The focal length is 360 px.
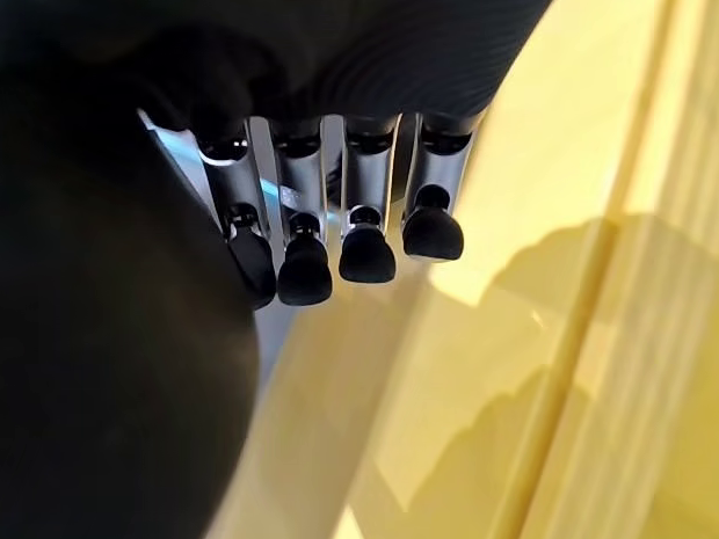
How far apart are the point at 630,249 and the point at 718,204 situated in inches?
1.47

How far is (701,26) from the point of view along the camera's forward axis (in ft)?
0.435

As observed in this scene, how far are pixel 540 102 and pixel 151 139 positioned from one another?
0.179 metres

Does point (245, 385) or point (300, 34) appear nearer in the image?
point (300, 34)

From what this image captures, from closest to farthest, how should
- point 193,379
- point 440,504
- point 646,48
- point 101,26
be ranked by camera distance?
point 101,26
point 193,379
point 646,48
point 440,504

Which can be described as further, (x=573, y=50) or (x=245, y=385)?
(x=573, y=50)

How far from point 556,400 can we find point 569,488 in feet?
0.098

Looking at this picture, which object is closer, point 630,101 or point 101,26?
point 101,26

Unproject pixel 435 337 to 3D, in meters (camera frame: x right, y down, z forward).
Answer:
(0.042, 0.039, 0.206)

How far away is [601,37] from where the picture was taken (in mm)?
159

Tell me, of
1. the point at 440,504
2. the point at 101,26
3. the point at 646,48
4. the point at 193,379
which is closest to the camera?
the point at 101,26

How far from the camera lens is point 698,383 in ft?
0.537

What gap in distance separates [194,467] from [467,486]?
0.467 ft

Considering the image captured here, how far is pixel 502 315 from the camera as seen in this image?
0.171m

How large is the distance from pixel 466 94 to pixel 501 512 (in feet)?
0.511

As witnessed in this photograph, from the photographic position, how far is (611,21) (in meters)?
0.156

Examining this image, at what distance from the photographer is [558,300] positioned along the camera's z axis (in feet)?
0.488

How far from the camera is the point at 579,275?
5.68 inches

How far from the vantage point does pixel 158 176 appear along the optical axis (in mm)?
63

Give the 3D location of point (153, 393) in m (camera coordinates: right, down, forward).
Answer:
(-0.034, 0.021, 0.058)

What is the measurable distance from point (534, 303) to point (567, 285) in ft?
0.049

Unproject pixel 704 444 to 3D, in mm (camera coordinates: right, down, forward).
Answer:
(150, 76, 161)

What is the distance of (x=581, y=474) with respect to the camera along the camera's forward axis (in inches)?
4.96
